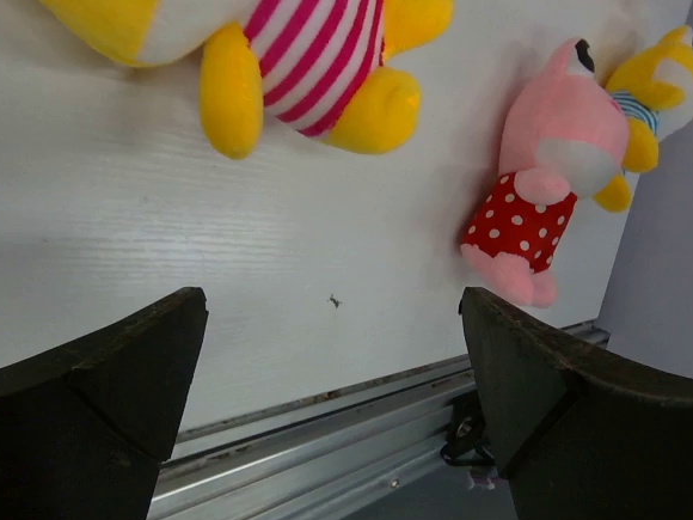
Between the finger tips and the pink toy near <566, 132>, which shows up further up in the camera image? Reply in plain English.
The pink toy near <566, 132> is further up in the camera image.

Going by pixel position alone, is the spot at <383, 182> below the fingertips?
No.

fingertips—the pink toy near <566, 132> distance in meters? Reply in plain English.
Distance from the claw tips to the pink toy near <566, 132> is estimated at 0.258 m.

